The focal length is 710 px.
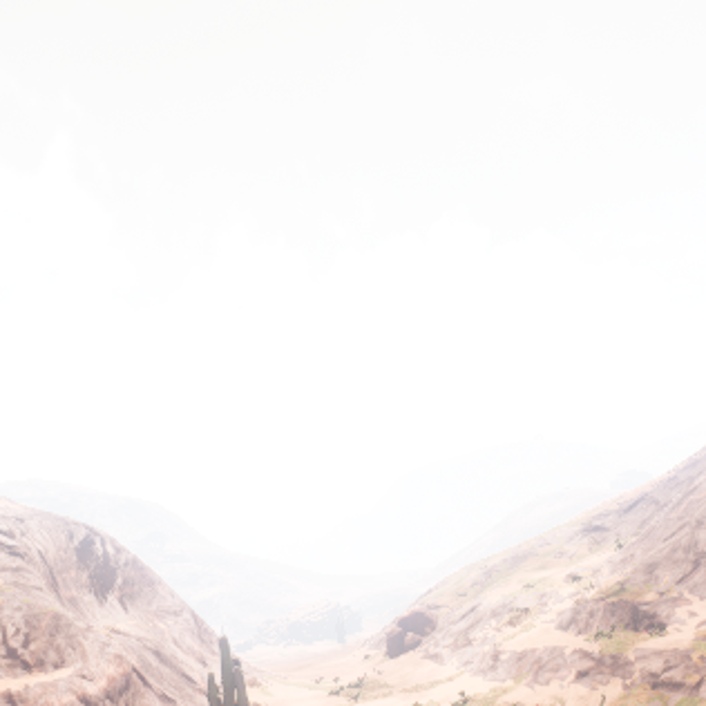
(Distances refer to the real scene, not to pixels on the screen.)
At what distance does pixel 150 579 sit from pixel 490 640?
21138 mm

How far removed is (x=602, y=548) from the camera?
47.1 m

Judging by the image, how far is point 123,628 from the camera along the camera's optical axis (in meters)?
37.2

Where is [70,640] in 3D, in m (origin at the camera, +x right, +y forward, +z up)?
(-9.94, 23.27, -10.14)

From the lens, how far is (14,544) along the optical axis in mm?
32873

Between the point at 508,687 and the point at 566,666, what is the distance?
305 cm

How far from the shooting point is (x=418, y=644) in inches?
1792

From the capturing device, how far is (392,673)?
41121 millimetres

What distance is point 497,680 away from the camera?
3071 centimetres

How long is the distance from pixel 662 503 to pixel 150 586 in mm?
32528

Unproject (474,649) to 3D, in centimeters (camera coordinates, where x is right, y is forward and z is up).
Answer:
(631, 3776, -1604)

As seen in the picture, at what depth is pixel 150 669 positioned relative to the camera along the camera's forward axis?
33.6 meters

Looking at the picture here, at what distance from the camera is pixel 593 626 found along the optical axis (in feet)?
99.2

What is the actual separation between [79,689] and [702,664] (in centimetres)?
1933

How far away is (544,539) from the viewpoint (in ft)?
176

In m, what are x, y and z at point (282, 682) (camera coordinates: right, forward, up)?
(-4.36, 41.06, -20.00)
